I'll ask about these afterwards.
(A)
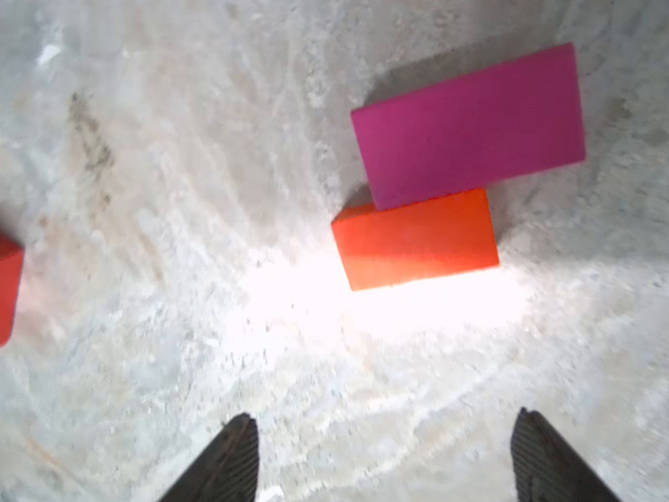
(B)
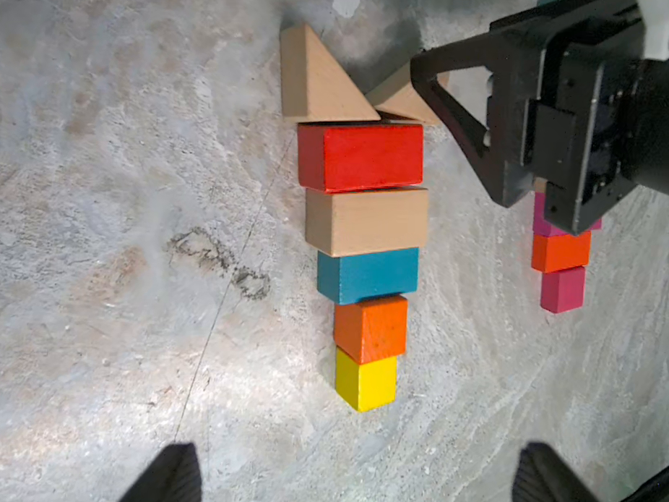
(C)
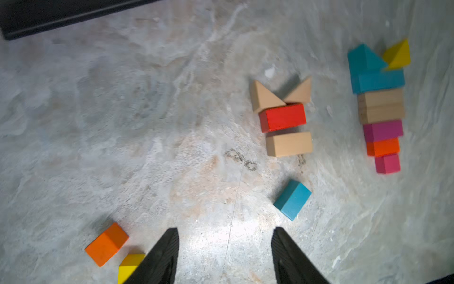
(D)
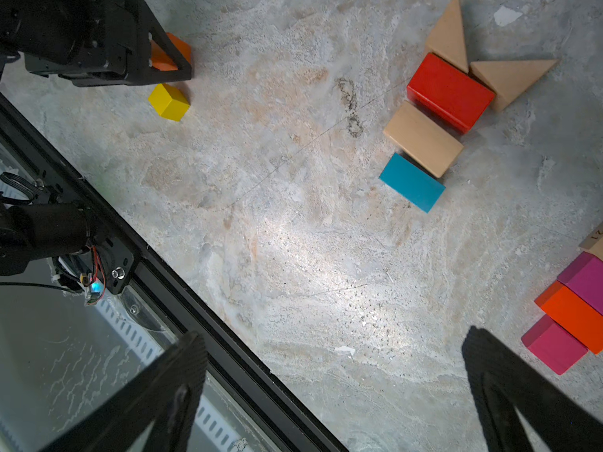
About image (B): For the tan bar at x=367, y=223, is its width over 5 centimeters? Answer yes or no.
No
